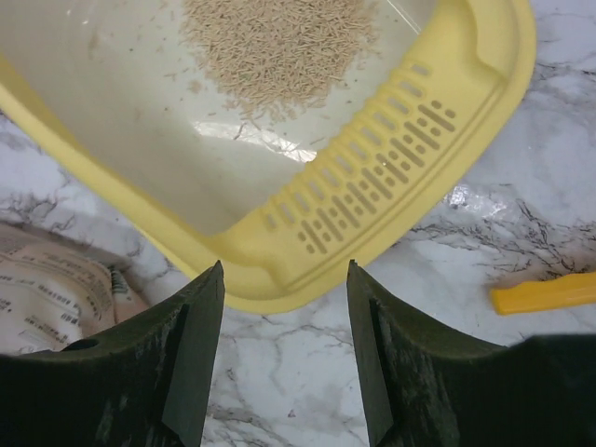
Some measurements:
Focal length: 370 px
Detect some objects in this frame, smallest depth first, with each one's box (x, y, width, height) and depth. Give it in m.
- yellow plastic handle: [491, 273, 105, 42], 0.263 m
- brown grain pile: [181, 0, 197, 121], 0.312 m
- yellow plastic basin: [0, 0, 535, 313], 0.347 m

